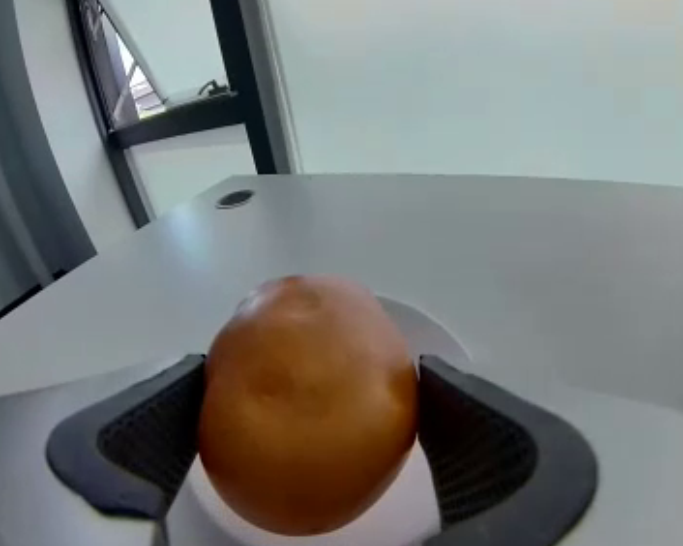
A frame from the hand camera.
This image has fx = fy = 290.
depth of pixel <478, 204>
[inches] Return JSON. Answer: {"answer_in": 12.9}
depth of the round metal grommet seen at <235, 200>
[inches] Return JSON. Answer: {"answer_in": 17.0}
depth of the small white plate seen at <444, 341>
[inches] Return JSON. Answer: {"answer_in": 7.0}
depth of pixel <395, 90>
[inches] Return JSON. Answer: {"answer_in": 24.9}
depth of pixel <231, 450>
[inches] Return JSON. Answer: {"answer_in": 2.8}
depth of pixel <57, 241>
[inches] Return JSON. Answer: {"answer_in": 43.2}
